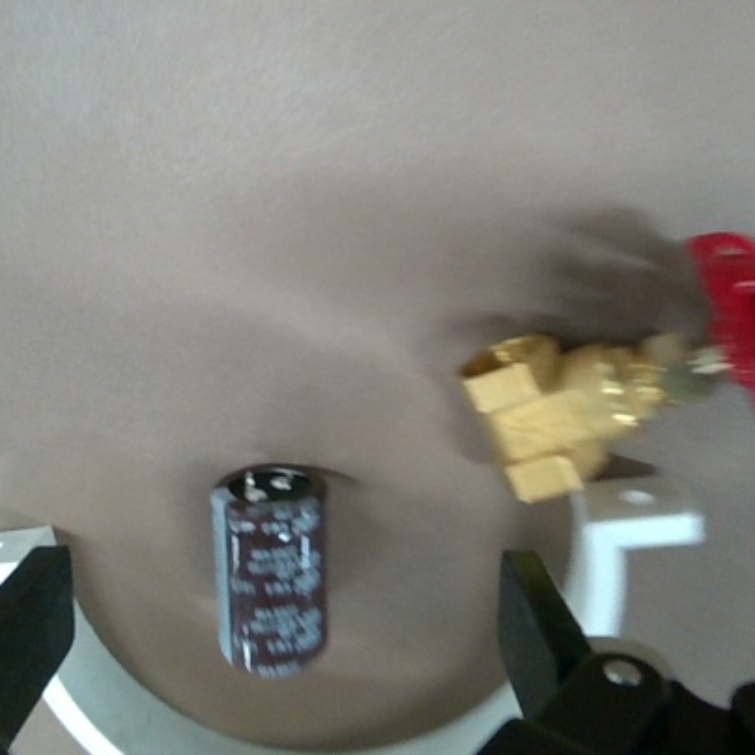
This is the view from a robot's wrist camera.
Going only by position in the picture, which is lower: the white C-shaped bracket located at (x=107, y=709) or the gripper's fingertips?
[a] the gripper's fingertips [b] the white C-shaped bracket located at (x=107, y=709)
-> b
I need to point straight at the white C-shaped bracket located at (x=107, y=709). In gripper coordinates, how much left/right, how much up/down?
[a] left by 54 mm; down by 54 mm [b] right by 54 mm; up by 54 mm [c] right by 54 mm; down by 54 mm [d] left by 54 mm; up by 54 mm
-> a
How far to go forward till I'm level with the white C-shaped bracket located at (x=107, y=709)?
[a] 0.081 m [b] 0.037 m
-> b
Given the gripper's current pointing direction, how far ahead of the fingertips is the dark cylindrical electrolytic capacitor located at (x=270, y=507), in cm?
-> 1.6 cm
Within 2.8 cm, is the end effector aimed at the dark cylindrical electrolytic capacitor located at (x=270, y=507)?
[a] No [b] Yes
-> b
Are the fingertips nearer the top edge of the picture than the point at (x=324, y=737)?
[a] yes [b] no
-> a
